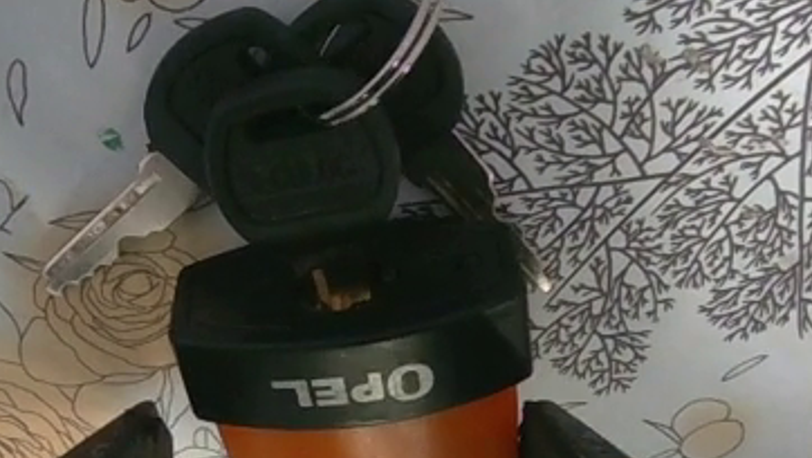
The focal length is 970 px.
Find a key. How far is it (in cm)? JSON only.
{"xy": [303, 176], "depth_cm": 11.5}
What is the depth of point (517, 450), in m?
0.14
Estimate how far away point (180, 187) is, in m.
0.13
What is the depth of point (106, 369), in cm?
15.0
